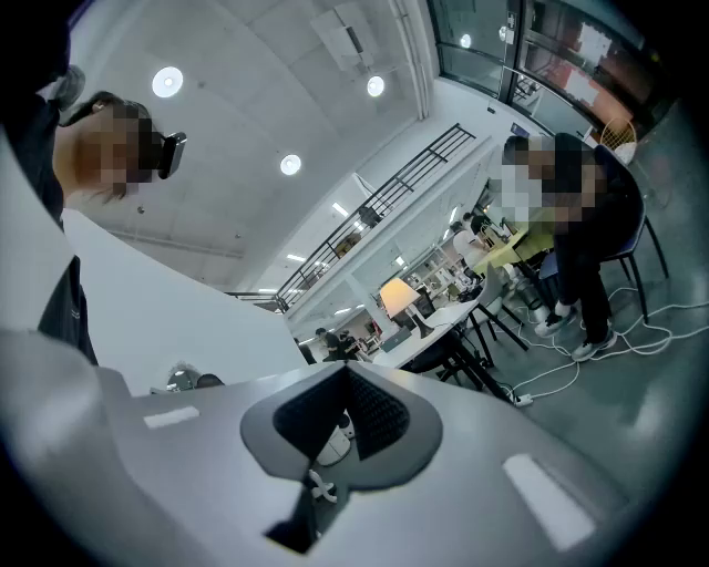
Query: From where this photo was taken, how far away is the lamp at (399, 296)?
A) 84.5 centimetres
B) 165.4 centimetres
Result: A
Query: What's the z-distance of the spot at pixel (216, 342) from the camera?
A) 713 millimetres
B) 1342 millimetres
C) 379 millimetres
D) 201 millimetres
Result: B
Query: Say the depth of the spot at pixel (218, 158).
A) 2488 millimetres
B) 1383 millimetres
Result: A
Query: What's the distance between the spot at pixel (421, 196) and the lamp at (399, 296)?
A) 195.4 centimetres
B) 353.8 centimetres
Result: B
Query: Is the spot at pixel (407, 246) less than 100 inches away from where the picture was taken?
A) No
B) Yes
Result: A
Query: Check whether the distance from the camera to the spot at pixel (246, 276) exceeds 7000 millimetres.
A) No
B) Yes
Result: A
